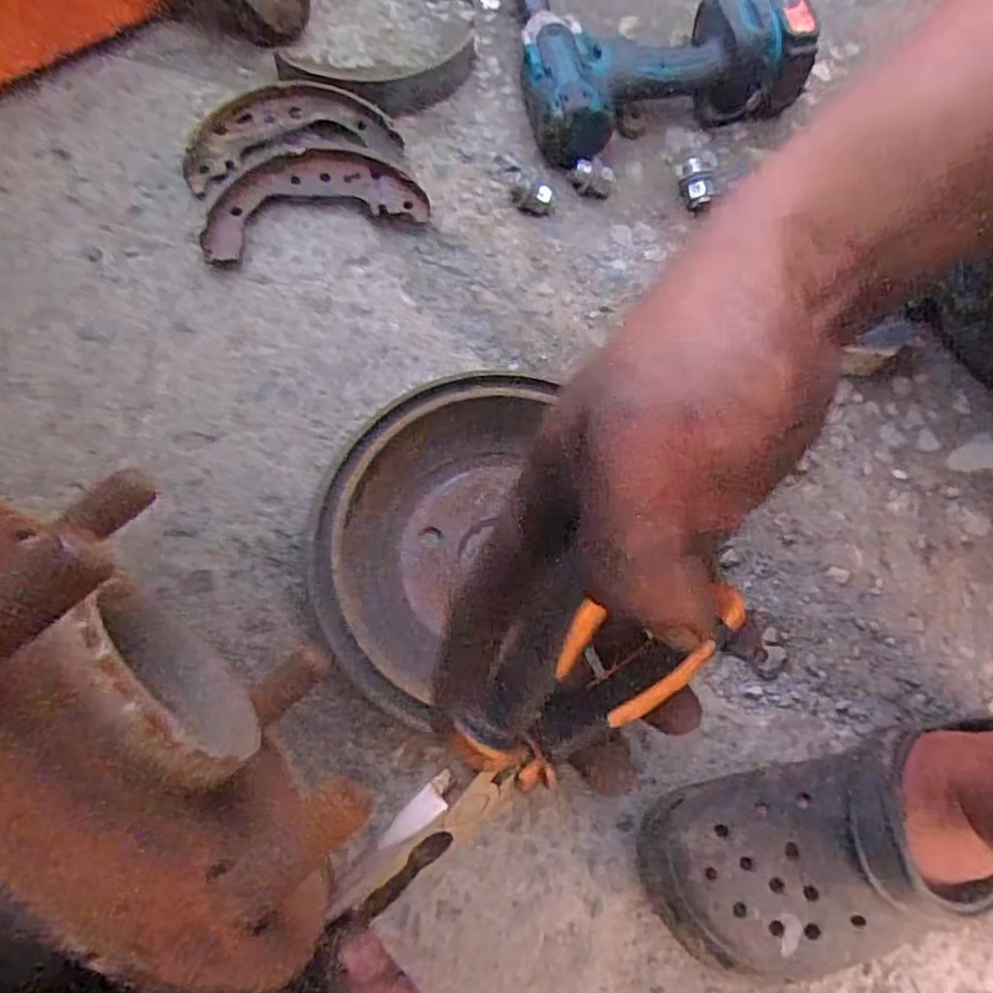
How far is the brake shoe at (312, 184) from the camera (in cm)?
55.1
